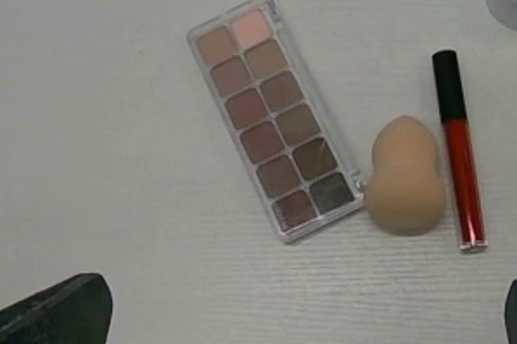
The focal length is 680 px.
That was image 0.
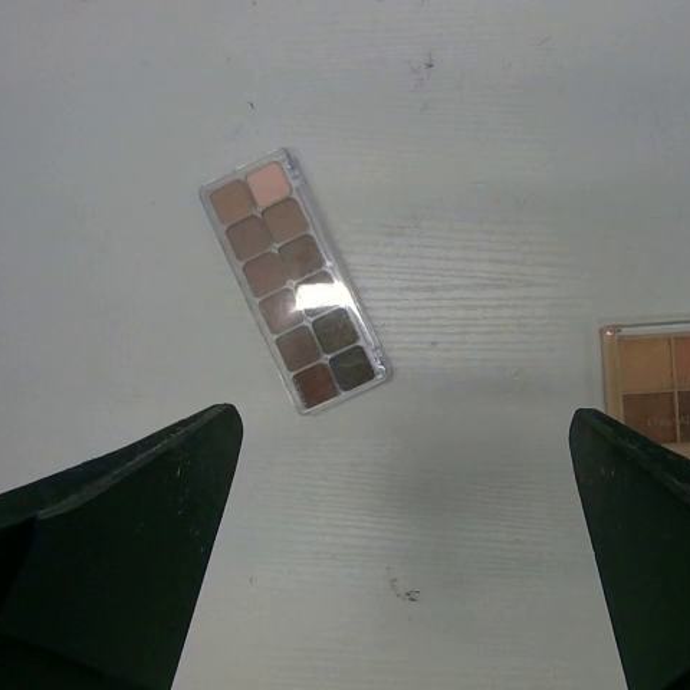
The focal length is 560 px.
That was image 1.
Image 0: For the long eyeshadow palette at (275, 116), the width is 0.051 meters.
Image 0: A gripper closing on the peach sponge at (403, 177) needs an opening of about 0.033 meters.
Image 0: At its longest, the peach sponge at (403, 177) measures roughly 0.056 meters.
